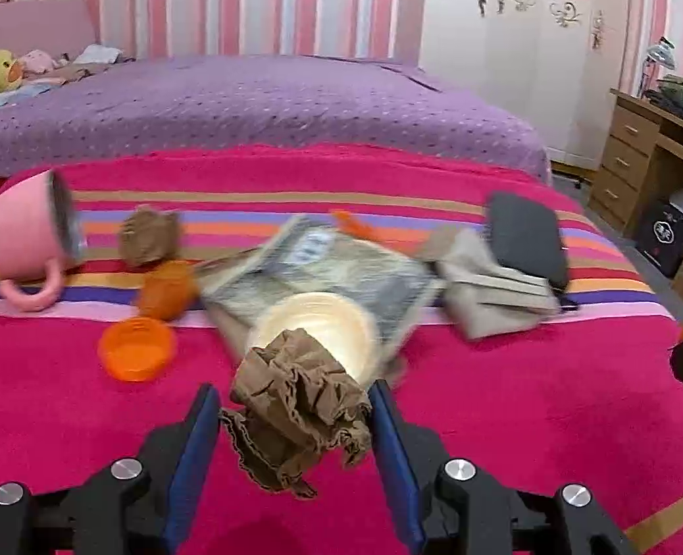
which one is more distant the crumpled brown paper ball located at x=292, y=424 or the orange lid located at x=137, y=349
orange lid
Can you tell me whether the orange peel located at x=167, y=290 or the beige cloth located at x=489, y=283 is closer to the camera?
orange peel
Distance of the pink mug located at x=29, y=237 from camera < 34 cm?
Yes
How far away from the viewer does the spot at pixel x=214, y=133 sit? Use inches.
36.3
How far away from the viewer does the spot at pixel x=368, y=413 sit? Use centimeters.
10.6
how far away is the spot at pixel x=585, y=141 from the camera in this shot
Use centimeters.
242.7
